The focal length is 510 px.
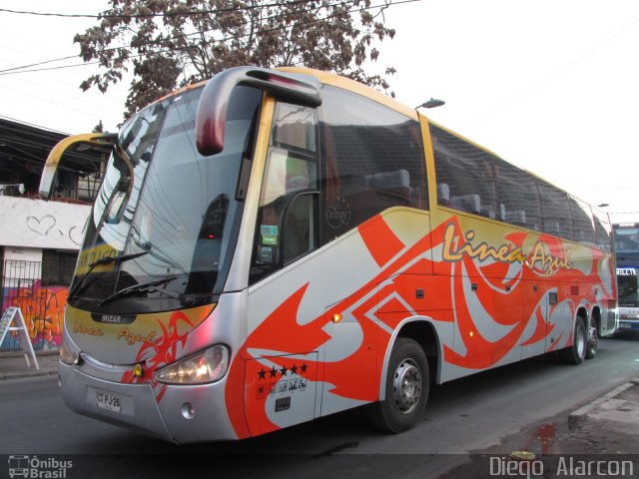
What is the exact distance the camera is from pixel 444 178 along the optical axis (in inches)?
258

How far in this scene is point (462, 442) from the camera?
5324mm

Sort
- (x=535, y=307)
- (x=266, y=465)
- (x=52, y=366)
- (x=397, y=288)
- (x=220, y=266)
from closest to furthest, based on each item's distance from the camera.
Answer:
1. (x=220, y=266)
2. (x=266, y=465)
3. (x=397, y=288)
4. (x=535, y=307)
5. (x=52, y=366)

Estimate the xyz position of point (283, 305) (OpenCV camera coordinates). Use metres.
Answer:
(-0.29, 0.53, 4.09)

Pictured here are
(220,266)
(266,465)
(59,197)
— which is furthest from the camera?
(59,197)

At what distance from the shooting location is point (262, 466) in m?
4.53

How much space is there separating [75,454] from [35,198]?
35.4 ft

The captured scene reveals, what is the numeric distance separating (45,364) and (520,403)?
976 centimetres

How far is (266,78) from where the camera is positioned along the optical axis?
3998mm

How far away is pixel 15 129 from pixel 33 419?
35.5 feet

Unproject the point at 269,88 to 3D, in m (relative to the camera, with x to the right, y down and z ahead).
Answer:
(-0.40, -1.19, 4.04)

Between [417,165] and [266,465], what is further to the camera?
[417,165]

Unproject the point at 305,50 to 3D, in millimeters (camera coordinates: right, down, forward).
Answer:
(-422, -5521, 14930)

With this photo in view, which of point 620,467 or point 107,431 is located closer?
point 620,467

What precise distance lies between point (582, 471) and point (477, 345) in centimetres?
236

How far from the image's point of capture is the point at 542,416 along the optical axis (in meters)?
6.46

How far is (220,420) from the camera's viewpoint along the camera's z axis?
11.9ft

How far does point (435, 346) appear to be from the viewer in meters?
6.06

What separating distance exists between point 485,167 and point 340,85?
3540 mm

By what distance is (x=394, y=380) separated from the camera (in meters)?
5.41

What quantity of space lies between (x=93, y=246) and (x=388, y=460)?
3.34m

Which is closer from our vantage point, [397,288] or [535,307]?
[397,288]

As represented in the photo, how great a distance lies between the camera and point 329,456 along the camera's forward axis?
15.8ft
